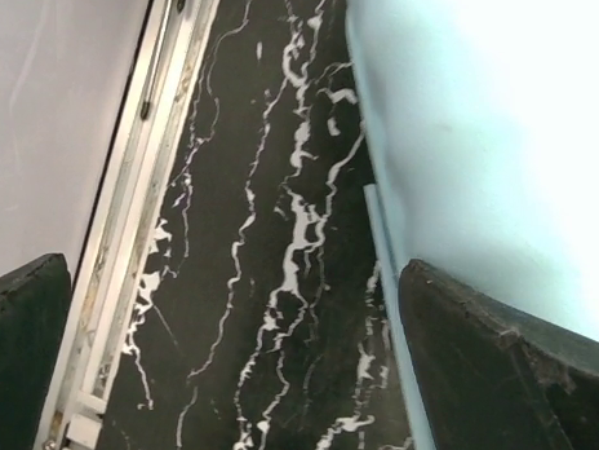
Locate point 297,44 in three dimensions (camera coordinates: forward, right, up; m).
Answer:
(0.353, -0.002, 0.115)

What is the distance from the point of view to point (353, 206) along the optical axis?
0.356 meters

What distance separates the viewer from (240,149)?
0.363 m

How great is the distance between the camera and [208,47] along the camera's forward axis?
0.360 meters

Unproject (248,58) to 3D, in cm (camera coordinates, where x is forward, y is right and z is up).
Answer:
(35.8, -3.4, 10.8)

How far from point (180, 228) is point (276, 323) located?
90 millimetres

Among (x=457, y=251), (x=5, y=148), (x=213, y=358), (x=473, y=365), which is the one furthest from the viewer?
(x=213, y=358)

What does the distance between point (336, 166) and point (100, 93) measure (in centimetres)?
17.7

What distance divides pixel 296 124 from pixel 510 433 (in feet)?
0.926

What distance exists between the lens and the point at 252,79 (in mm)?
358

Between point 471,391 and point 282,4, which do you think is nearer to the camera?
point 471,391

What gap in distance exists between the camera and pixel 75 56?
338 mm

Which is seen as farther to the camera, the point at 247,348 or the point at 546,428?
the point at 247,348

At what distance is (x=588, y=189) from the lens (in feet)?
0.399

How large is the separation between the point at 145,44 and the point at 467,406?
0.380 m

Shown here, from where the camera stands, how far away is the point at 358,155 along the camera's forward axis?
0.353m

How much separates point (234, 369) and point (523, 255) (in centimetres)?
27.9

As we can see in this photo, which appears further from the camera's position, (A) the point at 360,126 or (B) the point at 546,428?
(A) the point at 360,126

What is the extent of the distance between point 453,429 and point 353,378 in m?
0.251

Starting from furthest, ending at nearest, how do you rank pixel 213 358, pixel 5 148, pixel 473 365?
pixel 213 358 > pixel 5 148 > pixel 473 365

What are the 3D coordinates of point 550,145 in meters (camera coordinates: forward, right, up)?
(0.124, 0.053, 0.017)

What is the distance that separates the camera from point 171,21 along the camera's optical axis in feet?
1.307

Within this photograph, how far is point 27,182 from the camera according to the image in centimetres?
33.1
